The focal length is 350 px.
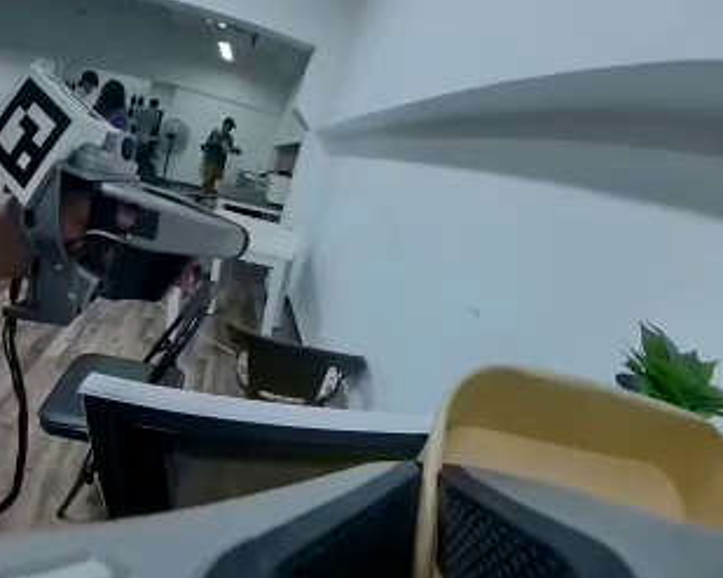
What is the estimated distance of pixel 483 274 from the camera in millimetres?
832

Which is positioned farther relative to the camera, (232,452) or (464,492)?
(232,452)

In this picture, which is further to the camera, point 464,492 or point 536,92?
point 536,92

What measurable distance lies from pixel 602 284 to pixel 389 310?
2.716ft

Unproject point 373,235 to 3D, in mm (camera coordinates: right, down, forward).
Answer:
(48, -237, 1559)

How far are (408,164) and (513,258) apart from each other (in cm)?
75.3

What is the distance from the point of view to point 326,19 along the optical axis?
8.049 ft

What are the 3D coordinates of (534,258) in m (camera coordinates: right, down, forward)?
(0.360, -0.066, 0.679)

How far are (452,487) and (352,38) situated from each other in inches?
108.13

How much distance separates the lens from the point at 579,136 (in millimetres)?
600

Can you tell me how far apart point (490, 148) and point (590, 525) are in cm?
97.0

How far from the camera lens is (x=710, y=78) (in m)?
0.27

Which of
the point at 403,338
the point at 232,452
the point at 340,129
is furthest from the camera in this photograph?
the point at 340,129

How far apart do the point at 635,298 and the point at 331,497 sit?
0.58 metres

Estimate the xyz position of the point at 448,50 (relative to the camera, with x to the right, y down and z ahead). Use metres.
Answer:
(0.214, -0.667, 0.857)

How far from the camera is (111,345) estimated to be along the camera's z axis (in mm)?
2171

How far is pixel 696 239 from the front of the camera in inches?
14.60

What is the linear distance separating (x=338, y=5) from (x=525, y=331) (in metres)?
2.99

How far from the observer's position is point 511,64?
1.948 feet

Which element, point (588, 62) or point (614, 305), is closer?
point (588, 62)

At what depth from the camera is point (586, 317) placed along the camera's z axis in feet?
1.78

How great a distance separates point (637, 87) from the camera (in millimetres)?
391

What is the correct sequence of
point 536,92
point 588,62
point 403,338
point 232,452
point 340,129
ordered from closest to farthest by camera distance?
point 232,452
point 588,62
point 536,92
point 403,338
point 340,129
